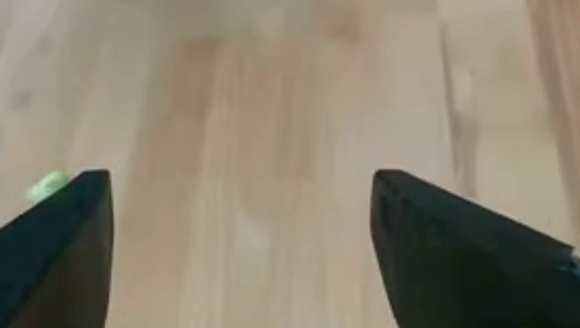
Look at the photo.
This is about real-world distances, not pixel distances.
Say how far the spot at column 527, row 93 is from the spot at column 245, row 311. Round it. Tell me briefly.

About 19 centimeters apart.

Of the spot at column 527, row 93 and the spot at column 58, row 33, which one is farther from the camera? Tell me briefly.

the spot at column 58, row 33

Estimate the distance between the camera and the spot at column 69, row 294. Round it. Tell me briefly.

The spot at column 69, row 294 sits about 8 centimeters away.

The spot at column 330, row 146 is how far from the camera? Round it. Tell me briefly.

The depth is 40 centimeters.

